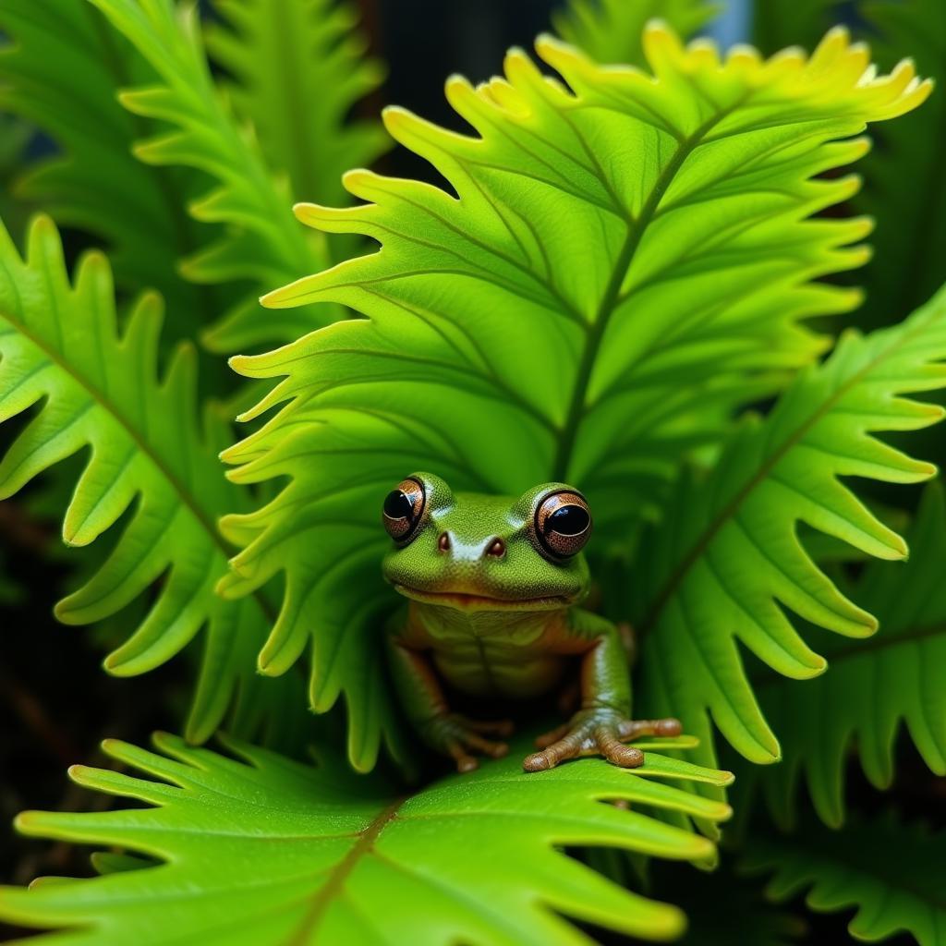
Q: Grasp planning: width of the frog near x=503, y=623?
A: 1.0 in.
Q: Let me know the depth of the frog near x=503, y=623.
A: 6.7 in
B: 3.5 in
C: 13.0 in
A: A
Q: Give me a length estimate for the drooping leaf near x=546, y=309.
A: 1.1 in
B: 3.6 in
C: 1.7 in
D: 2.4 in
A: B
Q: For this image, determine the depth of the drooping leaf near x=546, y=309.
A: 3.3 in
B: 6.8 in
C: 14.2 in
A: B
